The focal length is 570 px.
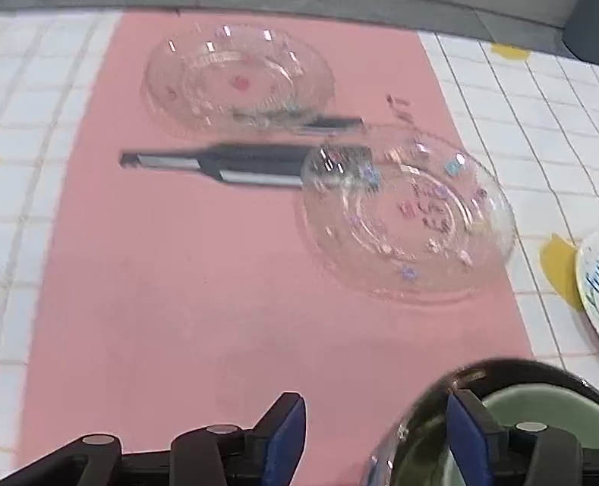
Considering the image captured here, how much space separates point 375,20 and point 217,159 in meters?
1.136

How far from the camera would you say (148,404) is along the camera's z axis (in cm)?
27.6

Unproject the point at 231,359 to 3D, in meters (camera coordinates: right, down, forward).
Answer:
(-0.037, 0.062, 0.299)

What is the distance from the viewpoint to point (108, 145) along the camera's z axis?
38.5cm

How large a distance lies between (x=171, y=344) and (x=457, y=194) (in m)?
0.229

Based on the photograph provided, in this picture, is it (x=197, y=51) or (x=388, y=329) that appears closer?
(x=388, y=329)

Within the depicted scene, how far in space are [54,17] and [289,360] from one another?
1.333 feet

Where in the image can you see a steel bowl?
[411,440]

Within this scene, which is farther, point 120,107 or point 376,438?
point 120,107

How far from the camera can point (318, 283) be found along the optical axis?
1.111 ft

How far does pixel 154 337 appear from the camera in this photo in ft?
0.984

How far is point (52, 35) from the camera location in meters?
0.464

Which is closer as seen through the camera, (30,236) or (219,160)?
(30,236)

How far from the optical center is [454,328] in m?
0.333

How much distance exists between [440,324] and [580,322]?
4.20 inches

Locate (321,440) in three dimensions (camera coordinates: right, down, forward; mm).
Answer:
(10, 100, 277)

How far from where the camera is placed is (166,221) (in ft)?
1.150

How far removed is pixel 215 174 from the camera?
0.381m
